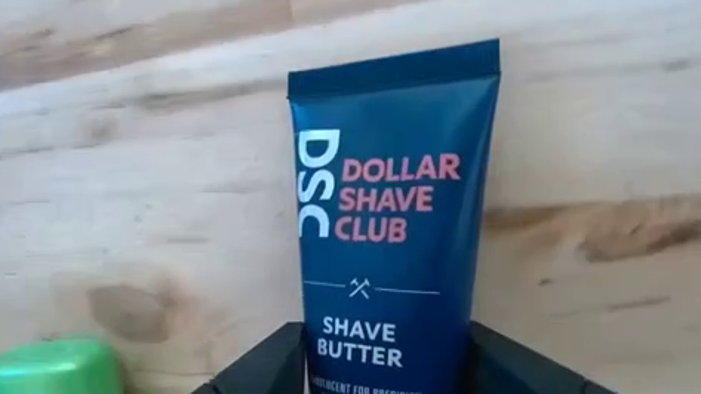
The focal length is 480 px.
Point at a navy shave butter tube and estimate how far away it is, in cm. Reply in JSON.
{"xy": [389, 255], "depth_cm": 9.1}
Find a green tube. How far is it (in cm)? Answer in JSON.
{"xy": [48, 391], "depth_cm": 12.1}
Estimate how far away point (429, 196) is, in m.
0.087
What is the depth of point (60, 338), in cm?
14.8
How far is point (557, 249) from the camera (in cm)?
10.5
